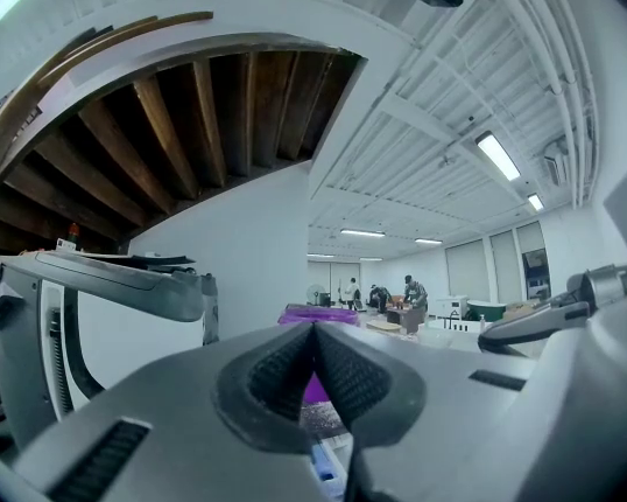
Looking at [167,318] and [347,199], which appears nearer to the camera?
[167,318]

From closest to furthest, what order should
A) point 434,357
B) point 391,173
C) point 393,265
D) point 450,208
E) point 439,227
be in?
1. point 434,357
2. point 391,173
3. point 450,208
4. point 439,227
5. point 393,265

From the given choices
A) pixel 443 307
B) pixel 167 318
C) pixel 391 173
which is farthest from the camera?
pixel 443 307

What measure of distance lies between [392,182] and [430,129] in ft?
4.187

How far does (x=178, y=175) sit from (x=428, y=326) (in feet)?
12.837

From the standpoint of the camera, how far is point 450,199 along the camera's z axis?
9.382ft

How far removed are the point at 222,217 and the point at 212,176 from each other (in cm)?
38.6

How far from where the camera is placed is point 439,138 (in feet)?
4.381

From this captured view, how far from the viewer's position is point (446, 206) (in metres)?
3.151

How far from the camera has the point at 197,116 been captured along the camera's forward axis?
70.9 centimetres

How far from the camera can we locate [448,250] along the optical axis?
5236 millimetres

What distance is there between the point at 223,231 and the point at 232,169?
0.591 meters

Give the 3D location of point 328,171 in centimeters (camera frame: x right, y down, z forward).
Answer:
(17.5, -93.8, 194.1)

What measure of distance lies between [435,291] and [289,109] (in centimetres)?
631.4

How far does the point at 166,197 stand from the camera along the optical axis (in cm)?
118.1

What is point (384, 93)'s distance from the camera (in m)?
0.966

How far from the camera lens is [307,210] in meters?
1.897

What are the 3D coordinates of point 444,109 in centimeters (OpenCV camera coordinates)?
(128.8, -134.0, 116.4)

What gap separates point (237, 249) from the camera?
1556 mm

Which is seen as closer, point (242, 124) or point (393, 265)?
point (242, 124)

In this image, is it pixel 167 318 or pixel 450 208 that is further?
pixel 450 208

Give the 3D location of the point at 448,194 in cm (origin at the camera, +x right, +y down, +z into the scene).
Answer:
(250.0, -100.4, 271.1)

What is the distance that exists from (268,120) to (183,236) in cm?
123.0
